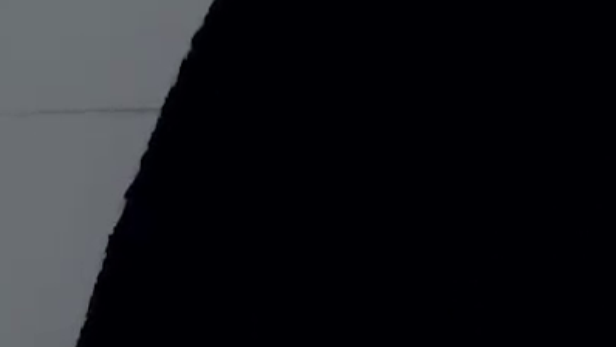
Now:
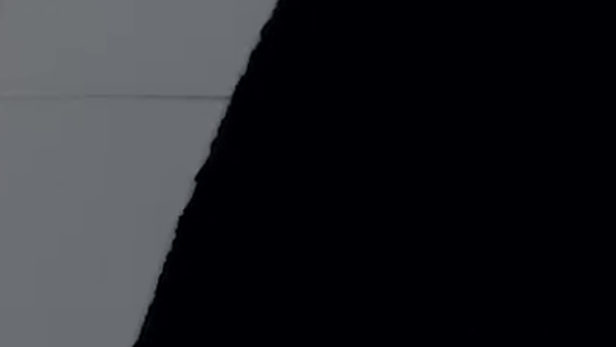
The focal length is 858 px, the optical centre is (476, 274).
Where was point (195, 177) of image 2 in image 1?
[125, 194]
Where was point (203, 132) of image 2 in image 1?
[136, 145]
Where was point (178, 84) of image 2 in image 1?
[112, 96]
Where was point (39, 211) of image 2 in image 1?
out of view
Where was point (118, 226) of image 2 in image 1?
[52, 246]
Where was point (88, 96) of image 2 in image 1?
[25, 112]
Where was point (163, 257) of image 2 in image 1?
[96, 277]
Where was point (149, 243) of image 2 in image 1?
[82, 263]
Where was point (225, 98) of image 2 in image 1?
[152, 110]
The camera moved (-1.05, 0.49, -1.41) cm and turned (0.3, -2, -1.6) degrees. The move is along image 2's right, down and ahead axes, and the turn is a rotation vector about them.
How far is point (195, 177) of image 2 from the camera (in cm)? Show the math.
Match in image 1: (125, 194)
Lens distortion: too large to triangulate
Depth ≈ 30.9 cm
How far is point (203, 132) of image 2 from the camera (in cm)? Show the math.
Match in image 1: (136, 145)
Lens distortion: too large to triangulate
Depth ≈ 32.9 cm
